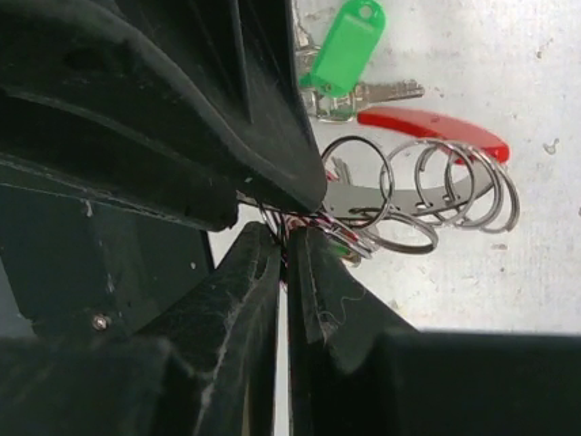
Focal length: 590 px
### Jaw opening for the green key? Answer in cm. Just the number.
2.2

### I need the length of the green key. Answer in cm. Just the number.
4.7

